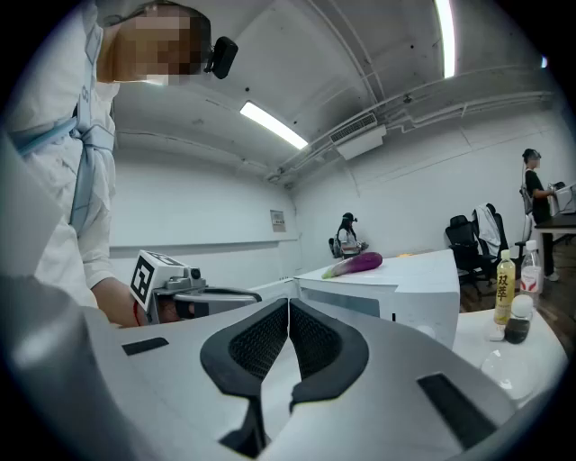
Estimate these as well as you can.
1. How far is the spot at pixel column 281, row 272 from where the picture was taken?
A) 0.88 m
B) 1.71 m
C) 6.38 m
D) 3.30 m
D)
2. Tell me the distance from the viewpoint to the spot at pixel column 197, row 281.
A) 0.09 m
B) 0.18 m
C) 0.05 m
B)
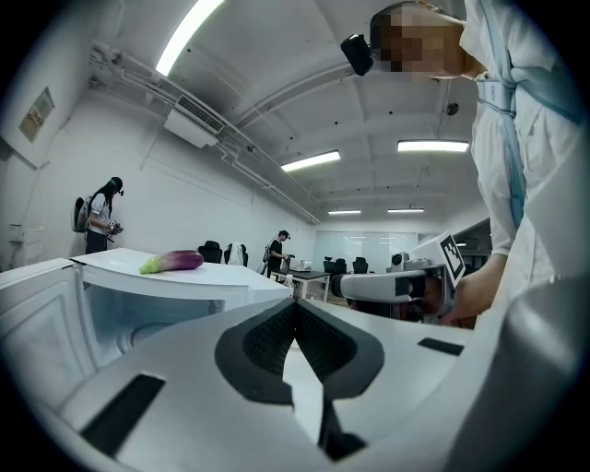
3. How far is the spot at pixel column 300, row 262 from where the picture was taken?
A) 1.48 m
B) 2.93 m
C) 0.75 m
D) 0.38 m
B)
4. Tell me the distance from the viewpoint to the spot at pixel column 282, row 270.
A) 4.63 m
B) 1.66 m
C) 1.00 m
D) 2.77 m
D)
